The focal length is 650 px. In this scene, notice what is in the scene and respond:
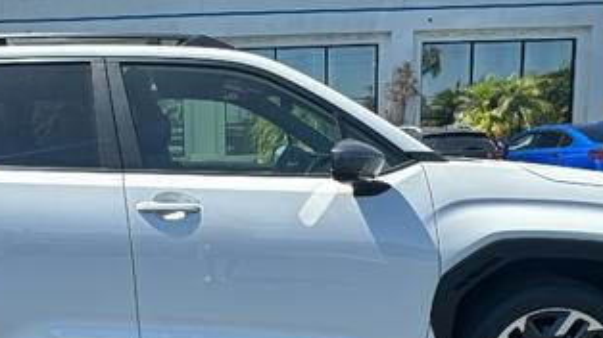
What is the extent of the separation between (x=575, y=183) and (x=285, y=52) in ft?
60.0

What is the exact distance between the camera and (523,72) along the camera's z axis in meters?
21.9

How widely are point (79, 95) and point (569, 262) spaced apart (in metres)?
2.37

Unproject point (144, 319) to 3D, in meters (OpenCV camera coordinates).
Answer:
(-0.69, 0.66, 2.78)

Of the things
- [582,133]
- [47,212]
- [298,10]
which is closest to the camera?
[47,212]

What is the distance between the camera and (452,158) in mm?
3235

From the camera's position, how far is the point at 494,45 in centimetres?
2187

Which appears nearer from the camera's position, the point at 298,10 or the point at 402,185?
the point at 402,185

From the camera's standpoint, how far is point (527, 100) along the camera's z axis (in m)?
21.1

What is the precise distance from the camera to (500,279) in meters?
3.17

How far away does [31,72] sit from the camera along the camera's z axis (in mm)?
2941

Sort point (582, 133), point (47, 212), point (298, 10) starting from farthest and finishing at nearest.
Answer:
1. point (298, 10)
2. point (582, 133)
3. point (47, 212)

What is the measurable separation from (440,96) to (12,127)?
19668 millimetres

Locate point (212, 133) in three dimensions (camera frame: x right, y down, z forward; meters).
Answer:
(-0.42, -0.17, 3.06)

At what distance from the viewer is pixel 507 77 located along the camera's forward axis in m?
21.6

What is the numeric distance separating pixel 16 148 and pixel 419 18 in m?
19.6

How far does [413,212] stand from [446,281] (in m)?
0.34

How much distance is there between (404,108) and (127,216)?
18.9 metres

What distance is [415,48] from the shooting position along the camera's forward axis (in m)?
21.4

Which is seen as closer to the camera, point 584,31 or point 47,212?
point 47,212

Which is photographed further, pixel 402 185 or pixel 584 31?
pixel 584 31

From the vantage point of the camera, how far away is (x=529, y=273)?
10.4 feet

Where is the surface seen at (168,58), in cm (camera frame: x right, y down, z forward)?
(-63, -52, 306)
